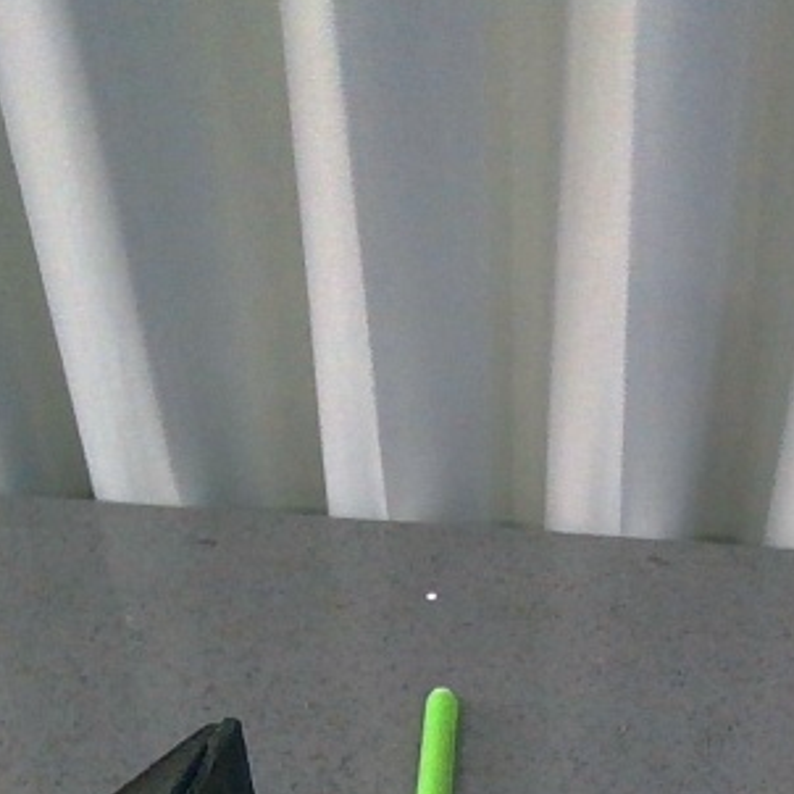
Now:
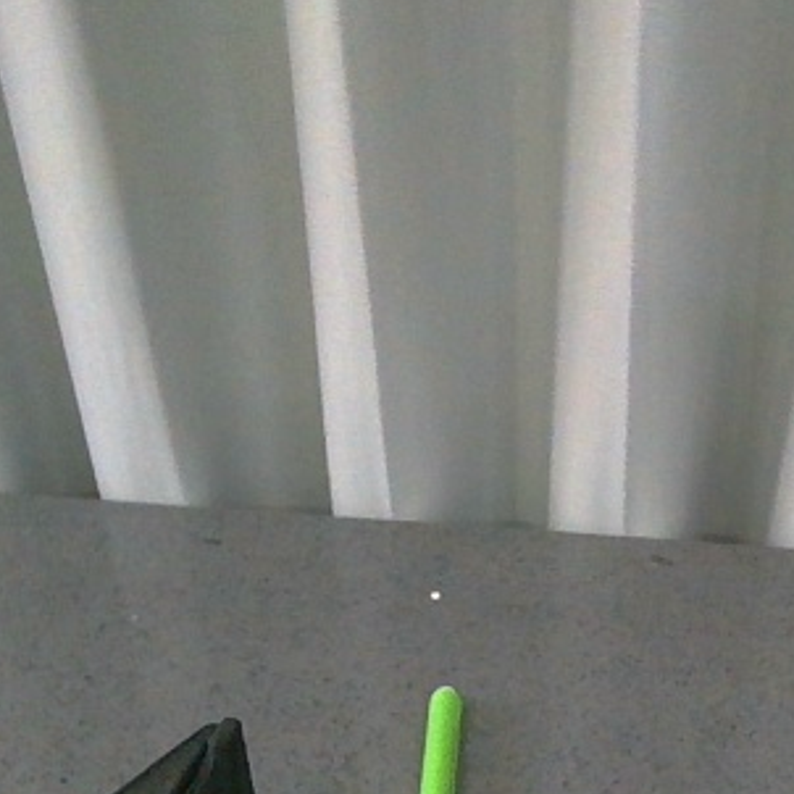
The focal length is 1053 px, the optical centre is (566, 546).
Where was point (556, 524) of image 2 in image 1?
[552, 525]
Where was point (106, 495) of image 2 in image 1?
[101, 496]
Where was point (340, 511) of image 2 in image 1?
[336, 512]
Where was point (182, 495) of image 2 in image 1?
[178, 496]
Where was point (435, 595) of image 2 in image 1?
[431, 596]
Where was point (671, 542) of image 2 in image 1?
[668, 543]
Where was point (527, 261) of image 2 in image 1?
[523, 262]
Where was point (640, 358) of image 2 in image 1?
[636, 359]
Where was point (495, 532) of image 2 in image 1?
[492, 533]
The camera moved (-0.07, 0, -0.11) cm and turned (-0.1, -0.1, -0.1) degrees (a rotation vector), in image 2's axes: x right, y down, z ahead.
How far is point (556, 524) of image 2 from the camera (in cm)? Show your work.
Match in image 1: (552, 525)
Lens distortion: small
With the camera's turn undone = (552, 525) rotated by (0.1, 0.1, 0.1) degrees = (554, 523)
Disparity in x = 554 - 556 = -2 px, too small to triangulate
Depth by eye ≈ 70.4 cm
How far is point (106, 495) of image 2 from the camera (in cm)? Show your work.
Match in image 1: (101, 496)
Lens distortion: small
With the camera's turn undone = (101, 496) rotated by (0.1, 0.1, 0.1) degrees = (103, 493)
Disparity in x = 103 - 106 = -3 px, too small to triangulate
Depth by eye ≈ 70.4 cm
